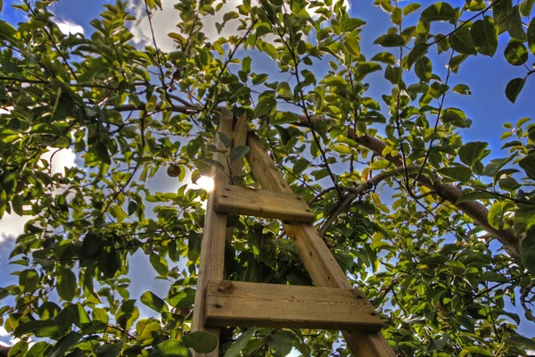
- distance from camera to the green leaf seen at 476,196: 79.8 centimeters
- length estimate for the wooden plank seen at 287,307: 33.1 centimeters
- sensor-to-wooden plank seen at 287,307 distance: 78.8 centimeters
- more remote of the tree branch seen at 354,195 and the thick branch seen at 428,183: The thick branch
